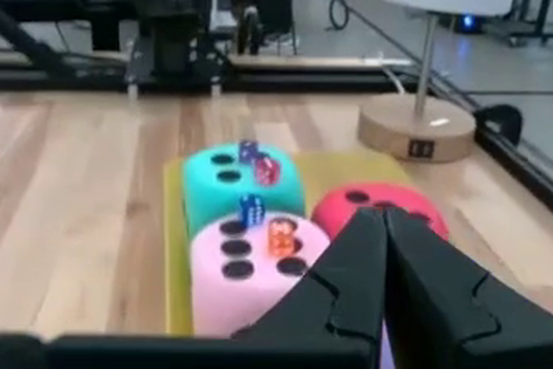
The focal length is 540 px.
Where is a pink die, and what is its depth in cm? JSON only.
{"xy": [242, 280], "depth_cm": 27.8}
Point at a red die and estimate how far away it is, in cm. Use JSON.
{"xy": [341, 201], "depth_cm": 35.9}
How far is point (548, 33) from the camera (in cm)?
476.1
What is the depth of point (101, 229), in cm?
44.0
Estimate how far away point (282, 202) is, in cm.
36.3
